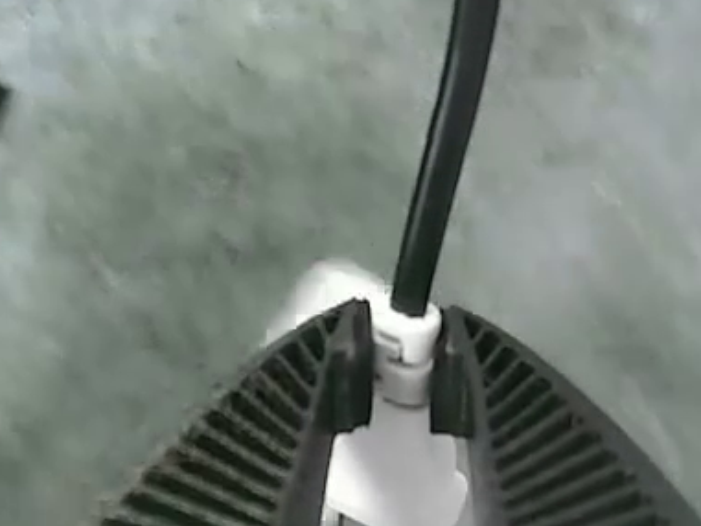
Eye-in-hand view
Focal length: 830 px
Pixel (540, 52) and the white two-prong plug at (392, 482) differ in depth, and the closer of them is the white two-prong plug at (392, 482).
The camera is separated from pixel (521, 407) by 10.7 centimetres.
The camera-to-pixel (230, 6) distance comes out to 20.5 centimetres.
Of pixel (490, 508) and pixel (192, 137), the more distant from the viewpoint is pixel (192, 137).
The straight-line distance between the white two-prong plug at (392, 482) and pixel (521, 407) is 3.7 centimetres.
